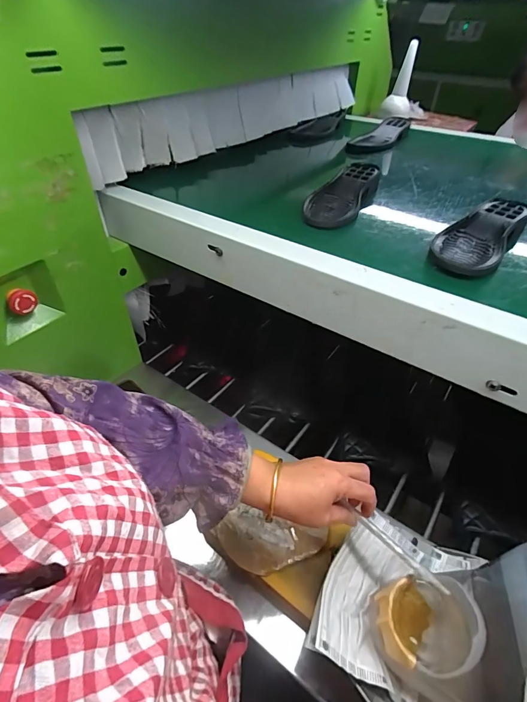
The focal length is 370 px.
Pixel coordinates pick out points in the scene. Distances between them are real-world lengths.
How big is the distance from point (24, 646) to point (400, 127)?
1.080 metres

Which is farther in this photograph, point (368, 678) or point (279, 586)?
point (279, 586)

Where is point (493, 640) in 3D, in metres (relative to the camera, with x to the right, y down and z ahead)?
(0.230, 0.291, 0.370)

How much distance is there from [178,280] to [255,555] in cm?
56.2

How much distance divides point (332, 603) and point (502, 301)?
37.9 cm

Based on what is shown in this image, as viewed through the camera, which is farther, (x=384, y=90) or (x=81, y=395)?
(x=384, y=90)

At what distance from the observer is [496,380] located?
0.372 meters

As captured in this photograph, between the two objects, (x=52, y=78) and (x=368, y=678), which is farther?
(x=52, y=78)

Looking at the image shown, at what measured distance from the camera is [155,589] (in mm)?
238

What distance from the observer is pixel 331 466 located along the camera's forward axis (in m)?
0.393

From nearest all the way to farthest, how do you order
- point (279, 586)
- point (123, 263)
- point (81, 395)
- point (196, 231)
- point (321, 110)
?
point (81, 395) < point (279, 586) < point (196, 231) < point (123, 263) < point (321, 110)

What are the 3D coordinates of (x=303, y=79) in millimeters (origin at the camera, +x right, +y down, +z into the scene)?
(95, -652, 884)

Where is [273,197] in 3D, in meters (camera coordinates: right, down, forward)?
(0.028, -0.414, 0.991)

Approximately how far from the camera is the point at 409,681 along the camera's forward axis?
1.258 ft

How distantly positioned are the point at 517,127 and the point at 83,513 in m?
1.406

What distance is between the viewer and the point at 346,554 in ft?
1.439

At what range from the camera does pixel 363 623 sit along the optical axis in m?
0.417

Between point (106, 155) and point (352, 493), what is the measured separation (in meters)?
0.600

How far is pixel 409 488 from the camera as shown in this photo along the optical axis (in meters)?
0.979

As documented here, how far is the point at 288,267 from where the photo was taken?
45.3cm

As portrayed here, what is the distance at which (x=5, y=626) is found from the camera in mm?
152

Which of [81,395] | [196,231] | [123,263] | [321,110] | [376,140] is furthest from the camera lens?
[321,110]

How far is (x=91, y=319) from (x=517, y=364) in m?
0.634
